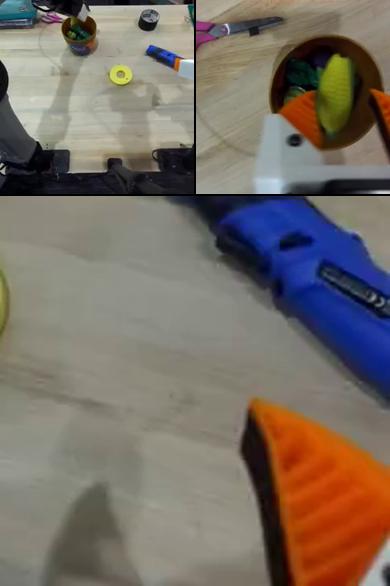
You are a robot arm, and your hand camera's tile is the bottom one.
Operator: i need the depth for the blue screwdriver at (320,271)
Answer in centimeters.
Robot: 40.1 cm.
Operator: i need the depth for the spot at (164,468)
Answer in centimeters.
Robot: 41.5 cm.
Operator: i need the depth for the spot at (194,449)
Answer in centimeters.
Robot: 41.8 cm.
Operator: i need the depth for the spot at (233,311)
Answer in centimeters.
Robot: 43.5 cm.
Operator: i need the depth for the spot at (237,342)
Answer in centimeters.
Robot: 43.2 cm.
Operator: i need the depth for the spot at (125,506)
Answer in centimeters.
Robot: 40.9 cm.
